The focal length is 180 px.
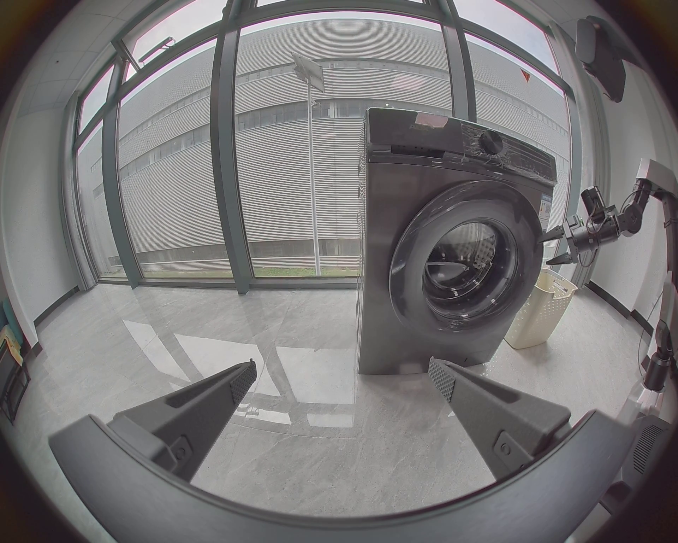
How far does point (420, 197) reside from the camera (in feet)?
1.24

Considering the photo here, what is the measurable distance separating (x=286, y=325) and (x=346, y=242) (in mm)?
649

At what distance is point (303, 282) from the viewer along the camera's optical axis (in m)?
1.29

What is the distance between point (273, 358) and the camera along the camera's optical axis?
2.460 ft

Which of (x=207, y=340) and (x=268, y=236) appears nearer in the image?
(x=207, y=340)

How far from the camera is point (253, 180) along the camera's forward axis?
3.500ft

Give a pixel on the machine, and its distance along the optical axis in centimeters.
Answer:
(452, 246), 44.8 centimeters

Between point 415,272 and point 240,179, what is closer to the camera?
point 415,272

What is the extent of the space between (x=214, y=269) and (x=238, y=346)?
33.62 inches

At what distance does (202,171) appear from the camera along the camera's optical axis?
1.02 m

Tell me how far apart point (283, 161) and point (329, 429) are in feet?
4.41

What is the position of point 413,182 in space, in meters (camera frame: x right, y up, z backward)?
(0.165, 0.192, -0.364)

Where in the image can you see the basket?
[539, 307]

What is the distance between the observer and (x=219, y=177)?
0.91m

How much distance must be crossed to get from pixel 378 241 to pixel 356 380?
543mm

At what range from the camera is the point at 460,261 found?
0.47 metres

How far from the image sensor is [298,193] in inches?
43.48

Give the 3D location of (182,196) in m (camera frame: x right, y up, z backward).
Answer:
(-1.189, 0.570, -1.092)

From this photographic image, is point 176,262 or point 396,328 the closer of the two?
point 396,328
